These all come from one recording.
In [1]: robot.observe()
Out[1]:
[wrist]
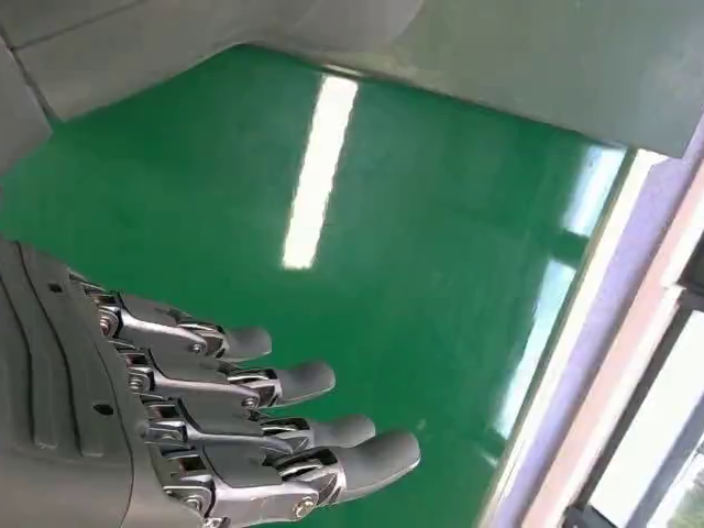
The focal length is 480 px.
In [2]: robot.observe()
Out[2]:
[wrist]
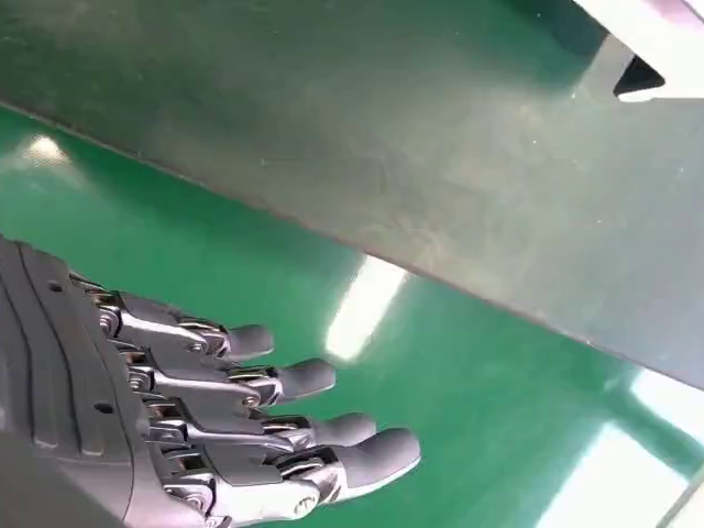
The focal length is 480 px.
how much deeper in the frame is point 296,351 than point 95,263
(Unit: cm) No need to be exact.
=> 6 centimeters
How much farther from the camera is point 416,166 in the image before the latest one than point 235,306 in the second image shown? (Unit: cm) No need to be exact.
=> 15 centimeters
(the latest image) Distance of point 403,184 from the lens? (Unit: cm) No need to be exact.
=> 21 centimeters
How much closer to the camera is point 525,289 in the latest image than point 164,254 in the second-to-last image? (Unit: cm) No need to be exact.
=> 7 centimeters
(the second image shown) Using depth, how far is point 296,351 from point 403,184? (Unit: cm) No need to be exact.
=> 14 centimeters
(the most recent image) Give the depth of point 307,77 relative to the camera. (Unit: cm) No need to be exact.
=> 18 centimeters
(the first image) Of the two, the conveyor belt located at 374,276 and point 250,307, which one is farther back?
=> the conveyor belt located at 374,276
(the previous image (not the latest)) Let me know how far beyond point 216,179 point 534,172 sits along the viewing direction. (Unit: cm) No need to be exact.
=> 18 centimeters
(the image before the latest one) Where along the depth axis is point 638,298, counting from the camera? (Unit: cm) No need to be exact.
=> 237 centimeters
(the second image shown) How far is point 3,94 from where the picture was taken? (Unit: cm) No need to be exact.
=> 15 centimeters
